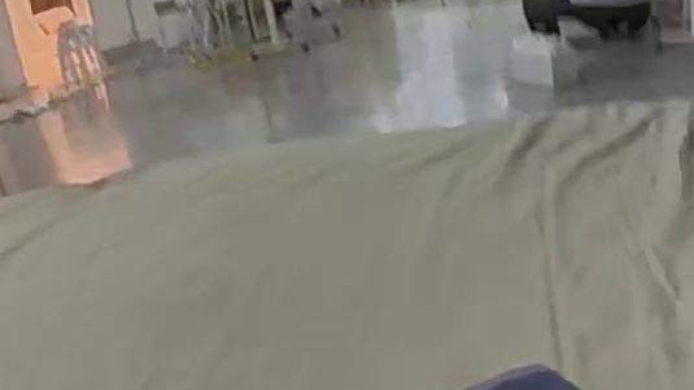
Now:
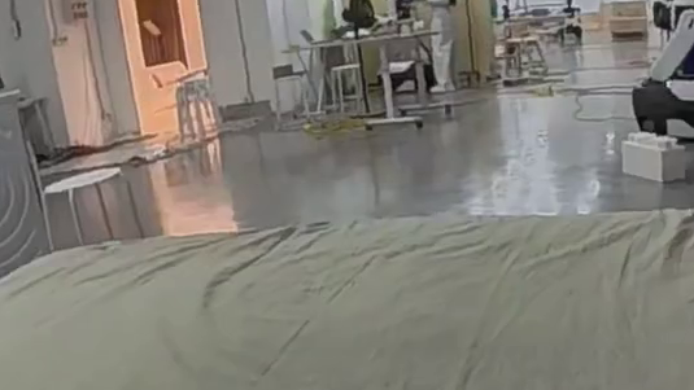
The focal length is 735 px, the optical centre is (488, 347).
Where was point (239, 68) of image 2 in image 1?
[121, 8]
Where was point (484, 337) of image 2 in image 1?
[262, 293]
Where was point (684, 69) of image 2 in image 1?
out of view
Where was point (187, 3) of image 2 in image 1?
out of view
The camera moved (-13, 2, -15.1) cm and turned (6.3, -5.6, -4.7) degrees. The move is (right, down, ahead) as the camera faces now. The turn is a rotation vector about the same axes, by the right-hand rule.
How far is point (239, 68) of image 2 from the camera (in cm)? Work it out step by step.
Match in image 1: (121, 8)
Lens distortion: too large to triangulate
Depth by eye: about 687.8 cm
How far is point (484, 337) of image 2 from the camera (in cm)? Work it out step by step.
Match in image 1: (262, 293)
Lens distortion: too large to triangulate
Depth by eye: about 79.4 cm
